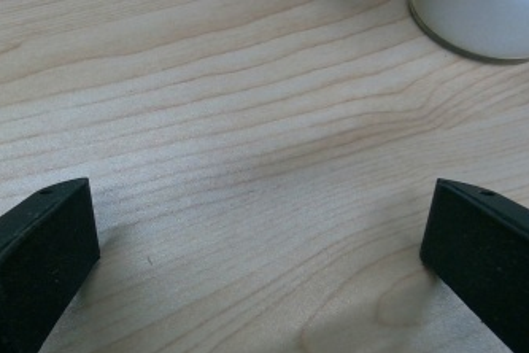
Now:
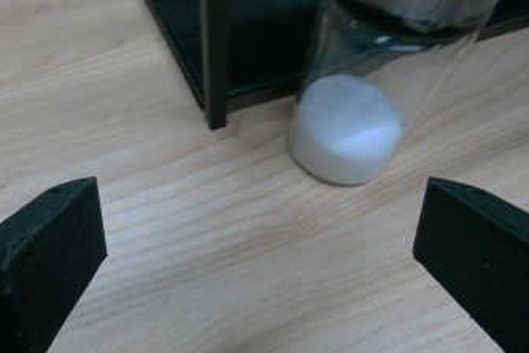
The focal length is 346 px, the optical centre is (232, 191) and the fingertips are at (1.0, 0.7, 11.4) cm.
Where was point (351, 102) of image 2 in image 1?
out of view
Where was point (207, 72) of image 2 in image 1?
out of view
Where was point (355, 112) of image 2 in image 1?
out of view
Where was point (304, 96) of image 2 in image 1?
out of view
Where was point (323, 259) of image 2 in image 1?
[473, 158]
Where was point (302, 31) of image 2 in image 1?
out of view
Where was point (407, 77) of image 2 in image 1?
out of view
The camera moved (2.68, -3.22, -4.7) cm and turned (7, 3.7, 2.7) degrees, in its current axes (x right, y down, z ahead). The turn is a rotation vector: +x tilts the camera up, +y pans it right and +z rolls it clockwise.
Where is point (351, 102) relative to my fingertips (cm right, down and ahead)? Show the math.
In image 1: out of view, so can't triangulate
Depth ≈ 13.8 cm
Right of the camera = (x - centre x) · depth / focal length = (351 - 232) · 13.8 / 346 = 4.7 cm
Down from the camera = (y - centre y) · depth / focal length = (102 - 191) · 13.8 / 346 = -3.5 cm
Offset = (right, down, depth) - fingertips = (4.7, -3.5, 13.8) - (1.0, 0.7, 11.4) = (3.7, -4.2, 2.4) cm
If I closed now, would that point be between the fingertips? no
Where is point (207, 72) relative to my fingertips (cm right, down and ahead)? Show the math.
In image 1: out of view, so can't triangulate
Depth ≈ 16.5 cm
Right of the camera = (x - centre x) · depth / focal length = (207 - 232) · 16.5 / 346 = -1.2 cm
Down from the camera = (y - centre y) · depth / focal length = (72 - 191) · 16.5 / 346 = -5.7 cm
Offset = (right, down, depth) - fingertips = (-1.2, -5.7, 16.5) - (1.0, 0.7, 11.4) = (-2.2, -6.4, 5.1) cm
If I closed now, would that point be between the fingertips? no
